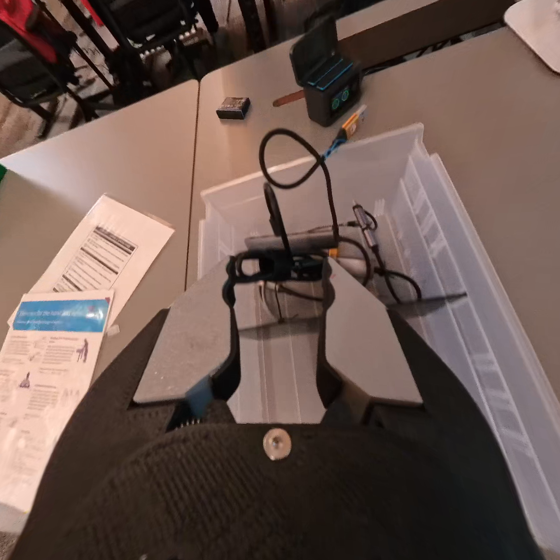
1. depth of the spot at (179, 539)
3.8 cm.
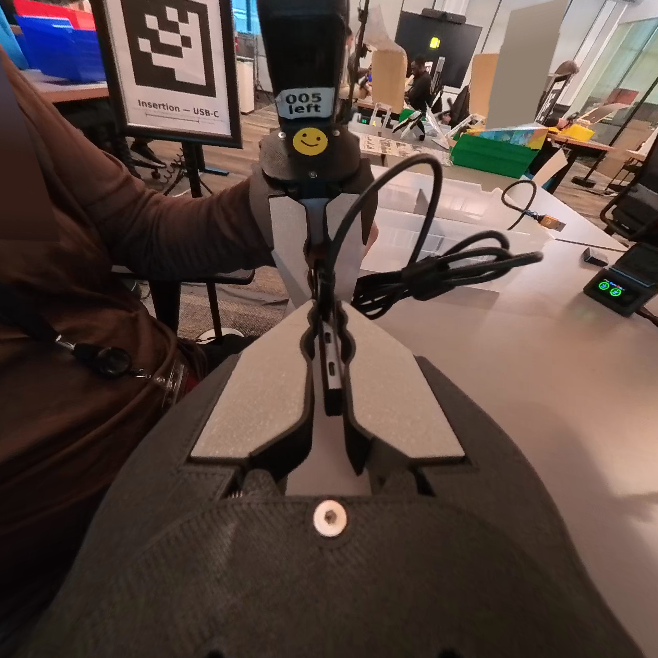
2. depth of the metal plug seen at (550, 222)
40.5 cm.
